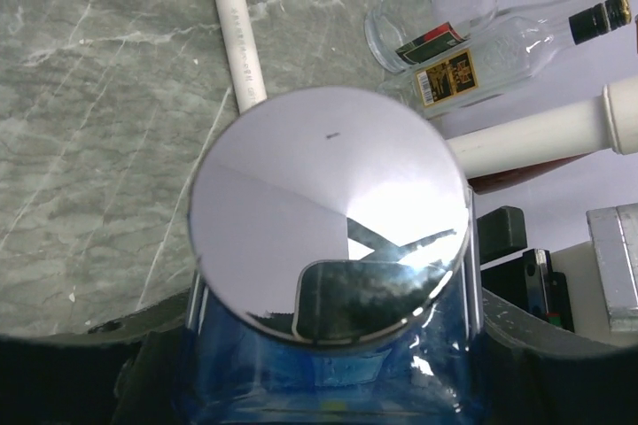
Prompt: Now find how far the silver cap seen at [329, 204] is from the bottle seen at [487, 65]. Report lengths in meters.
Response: Somewhere around 0.412 m.

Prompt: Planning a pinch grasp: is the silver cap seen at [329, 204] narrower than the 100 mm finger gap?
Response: Yes

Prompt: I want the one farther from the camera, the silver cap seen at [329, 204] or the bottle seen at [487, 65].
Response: The bottle is the farther one.

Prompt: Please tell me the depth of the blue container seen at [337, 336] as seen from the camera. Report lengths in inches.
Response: Around 2.5 in.

